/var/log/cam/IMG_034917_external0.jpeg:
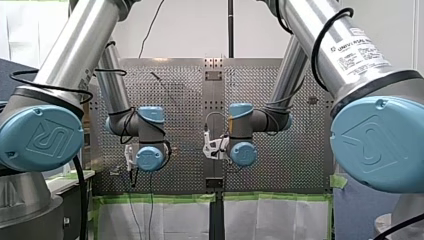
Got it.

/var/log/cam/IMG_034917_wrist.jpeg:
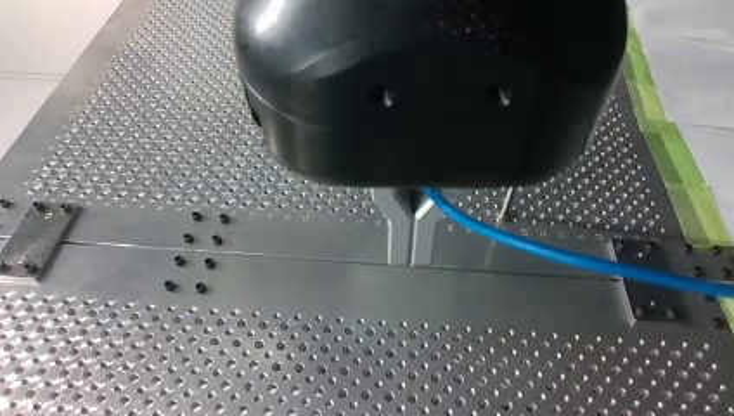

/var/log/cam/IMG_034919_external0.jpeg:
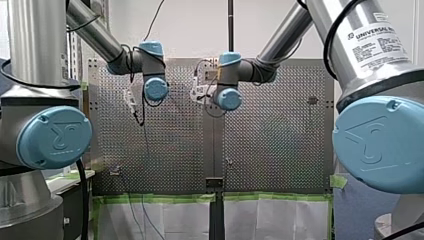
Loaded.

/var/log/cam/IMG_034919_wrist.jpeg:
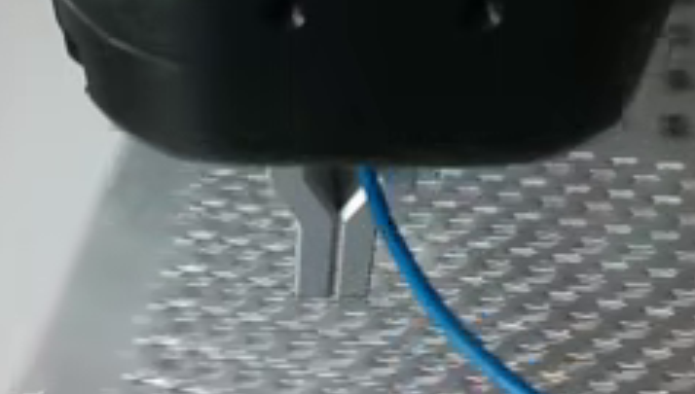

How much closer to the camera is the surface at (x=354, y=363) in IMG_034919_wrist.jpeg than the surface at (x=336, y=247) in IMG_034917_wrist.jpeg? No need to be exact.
15 cm

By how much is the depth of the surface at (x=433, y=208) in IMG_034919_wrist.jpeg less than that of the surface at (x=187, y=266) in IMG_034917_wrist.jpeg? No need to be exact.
8 cm

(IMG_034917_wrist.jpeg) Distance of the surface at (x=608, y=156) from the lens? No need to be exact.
about 65 cm

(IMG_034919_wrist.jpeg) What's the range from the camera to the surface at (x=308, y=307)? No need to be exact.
about 42 cm

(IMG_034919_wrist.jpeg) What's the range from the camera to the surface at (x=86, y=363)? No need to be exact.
about 42 cm

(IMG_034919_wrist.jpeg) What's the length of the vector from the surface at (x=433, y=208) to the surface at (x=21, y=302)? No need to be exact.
about 22 cm

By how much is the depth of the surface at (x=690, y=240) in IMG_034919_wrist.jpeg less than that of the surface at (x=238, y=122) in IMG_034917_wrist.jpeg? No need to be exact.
26 cm

